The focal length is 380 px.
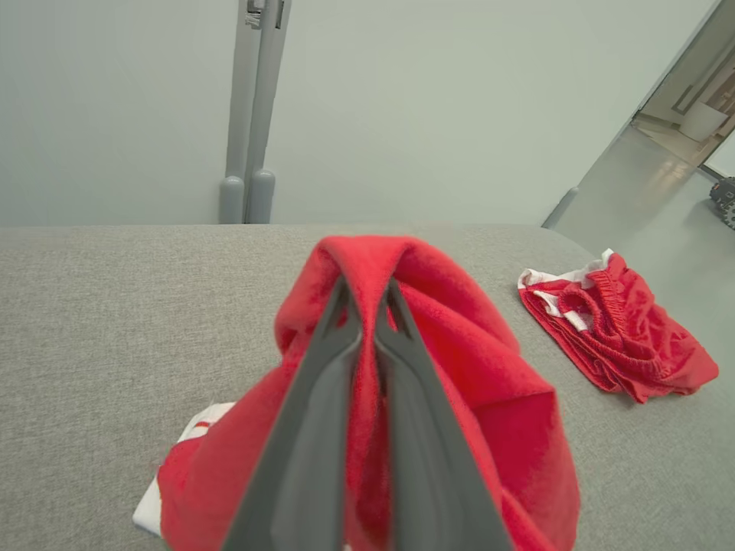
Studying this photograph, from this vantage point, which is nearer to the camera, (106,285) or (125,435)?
(125,435)

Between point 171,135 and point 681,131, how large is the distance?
4.977 metres

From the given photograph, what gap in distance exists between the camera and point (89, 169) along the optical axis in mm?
487

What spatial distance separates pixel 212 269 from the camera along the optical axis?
27.9cm

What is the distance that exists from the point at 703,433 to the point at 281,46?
63.8 centimetres

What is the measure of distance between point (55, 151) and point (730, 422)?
2.689 ft

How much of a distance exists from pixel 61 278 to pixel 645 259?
1911mm

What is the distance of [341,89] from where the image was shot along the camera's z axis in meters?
0.579

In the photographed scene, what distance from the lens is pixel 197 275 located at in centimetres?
27.0

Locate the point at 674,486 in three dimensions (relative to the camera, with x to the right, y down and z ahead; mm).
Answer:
(227, 156, 276)

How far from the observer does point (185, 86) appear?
0.467 meters

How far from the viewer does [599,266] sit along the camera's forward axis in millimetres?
402

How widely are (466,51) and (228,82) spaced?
1.310 ft

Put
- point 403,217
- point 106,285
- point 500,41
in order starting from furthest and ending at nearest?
1. point 403,217
2. point 500,41
3. point 106,285

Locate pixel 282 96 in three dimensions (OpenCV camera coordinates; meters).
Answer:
(-0.128, -0.269, 0.547)

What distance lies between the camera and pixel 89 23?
379 millimetres

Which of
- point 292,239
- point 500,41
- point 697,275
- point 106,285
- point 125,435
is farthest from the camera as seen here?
point 697,275

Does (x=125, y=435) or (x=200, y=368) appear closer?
(x=125, y=435)

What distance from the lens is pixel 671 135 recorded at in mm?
3823

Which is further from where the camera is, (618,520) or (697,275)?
(697,275)

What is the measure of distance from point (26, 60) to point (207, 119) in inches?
8.02

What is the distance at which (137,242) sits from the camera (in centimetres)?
27.9

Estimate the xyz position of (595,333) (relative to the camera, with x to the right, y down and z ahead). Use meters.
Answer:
(0.206, 0.052, 0.344)
